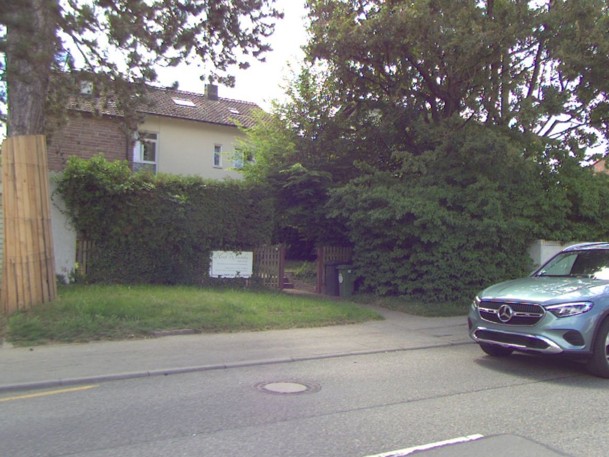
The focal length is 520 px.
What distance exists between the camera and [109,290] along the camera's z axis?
1049 centimetres

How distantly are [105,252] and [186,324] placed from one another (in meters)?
6.13

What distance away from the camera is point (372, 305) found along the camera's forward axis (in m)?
11.4

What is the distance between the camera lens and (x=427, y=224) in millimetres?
12180

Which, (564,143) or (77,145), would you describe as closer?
(564,143)

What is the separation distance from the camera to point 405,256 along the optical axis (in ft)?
42.5

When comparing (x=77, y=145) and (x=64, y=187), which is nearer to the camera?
(x=64, y=187)

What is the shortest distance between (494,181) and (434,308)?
3466mm

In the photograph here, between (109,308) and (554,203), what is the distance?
1095 centimetres

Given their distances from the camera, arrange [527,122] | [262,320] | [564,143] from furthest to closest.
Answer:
[564,143]
[527,122]
[262,320]

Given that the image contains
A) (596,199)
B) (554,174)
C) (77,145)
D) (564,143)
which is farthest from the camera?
(77,145)

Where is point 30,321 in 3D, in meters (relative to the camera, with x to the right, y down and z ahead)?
(-4.42, 1.44, 8.15)

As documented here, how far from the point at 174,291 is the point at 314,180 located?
5792mm

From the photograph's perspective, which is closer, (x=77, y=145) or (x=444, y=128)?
(x=444, y=128)

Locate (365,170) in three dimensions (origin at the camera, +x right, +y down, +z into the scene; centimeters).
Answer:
(186, -172, 1608)

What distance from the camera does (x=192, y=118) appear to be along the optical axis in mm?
26921

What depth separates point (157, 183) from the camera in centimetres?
1383

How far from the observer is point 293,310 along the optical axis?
1014 cm

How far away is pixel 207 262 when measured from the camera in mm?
14682

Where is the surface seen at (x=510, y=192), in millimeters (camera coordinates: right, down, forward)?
(4966, -837, 12690)

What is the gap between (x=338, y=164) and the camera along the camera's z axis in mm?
16220

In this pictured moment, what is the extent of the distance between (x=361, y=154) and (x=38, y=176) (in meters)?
9.15

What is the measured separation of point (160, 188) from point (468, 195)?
312 inches
